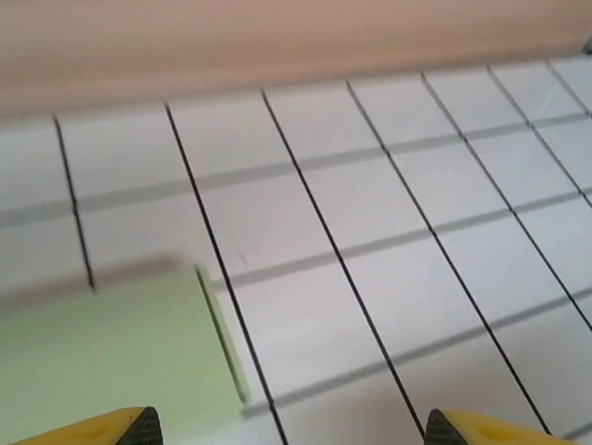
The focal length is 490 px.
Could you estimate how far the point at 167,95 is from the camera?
0.483 m

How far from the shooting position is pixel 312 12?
499mm

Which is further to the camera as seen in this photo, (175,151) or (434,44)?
(434,44)

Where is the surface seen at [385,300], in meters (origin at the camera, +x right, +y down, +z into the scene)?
(0.075, 0.066, 0.406)

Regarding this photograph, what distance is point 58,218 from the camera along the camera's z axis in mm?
384

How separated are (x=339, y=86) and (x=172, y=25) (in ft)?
0.615

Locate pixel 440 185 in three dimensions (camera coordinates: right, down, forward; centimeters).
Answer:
(14.5, -3.7, 49.3)

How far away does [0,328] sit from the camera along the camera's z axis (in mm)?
289

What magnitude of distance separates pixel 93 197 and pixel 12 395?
178mm

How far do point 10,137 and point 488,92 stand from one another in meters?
0.514

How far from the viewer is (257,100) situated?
0.504m

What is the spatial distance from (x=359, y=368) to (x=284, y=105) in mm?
278

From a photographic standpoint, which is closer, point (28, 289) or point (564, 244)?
point (28, 289)

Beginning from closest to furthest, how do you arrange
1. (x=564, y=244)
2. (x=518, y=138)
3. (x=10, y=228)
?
(x=10, y=228) → (x=564, y=244) → (x=518, y=138)

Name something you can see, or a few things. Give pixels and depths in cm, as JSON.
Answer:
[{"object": "green sheet", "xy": [105, 348], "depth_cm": 29.7}]

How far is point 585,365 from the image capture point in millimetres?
411

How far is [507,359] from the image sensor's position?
0.399 meters

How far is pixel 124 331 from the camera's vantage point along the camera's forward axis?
306mm
